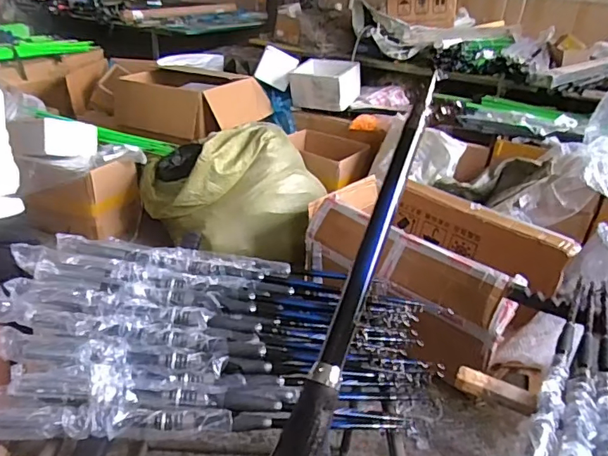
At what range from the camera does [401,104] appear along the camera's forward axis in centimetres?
247.9

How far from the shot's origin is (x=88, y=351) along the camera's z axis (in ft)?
2.522

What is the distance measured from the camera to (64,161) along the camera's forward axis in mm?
1989

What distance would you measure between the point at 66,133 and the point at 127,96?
0.457 m

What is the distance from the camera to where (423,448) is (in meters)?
1.303

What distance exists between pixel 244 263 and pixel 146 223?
47.40 inches

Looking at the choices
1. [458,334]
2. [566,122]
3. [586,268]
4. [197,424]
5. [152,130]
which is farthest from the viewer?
[152,130]

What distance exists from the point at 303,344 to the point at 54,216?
1.509 m

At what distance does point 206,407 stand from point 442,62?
2.113 m

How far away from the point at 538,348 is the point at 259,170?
3.757ft

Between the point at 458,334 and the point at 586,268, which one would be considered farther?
the point at 586,268

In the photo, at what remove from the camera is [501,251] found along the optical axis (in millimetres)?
1768

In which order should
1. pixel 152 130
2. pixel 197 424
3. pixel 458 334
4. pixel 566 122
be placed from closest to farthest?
pixel 197 424 → pixel 458 334 → pixel 566 122 → pixel 152 130

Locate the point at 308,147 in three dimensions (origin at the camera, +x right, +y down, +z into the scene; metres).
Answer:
(0.025, -0.420, 2.538)

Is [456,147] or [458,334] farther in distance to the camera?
[456,147]

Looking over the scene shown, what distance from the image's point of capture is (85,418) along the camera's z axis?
697mm

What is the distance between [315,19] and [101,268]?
213.2 centimetres

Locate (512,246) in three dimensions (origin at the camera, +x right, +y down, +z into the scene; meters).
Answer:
(0.740, 0.066, 1.725)

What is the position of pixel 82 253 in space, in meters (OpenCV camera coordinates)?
(-0.449, 0.052, 0.983)

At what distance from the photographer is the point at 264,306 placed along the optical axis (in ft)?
3.003

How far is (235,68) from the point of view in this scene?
2.814 m

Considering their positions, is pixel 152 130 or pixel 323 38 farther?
pixel 323 38

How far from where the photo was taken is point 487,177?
1922 mm
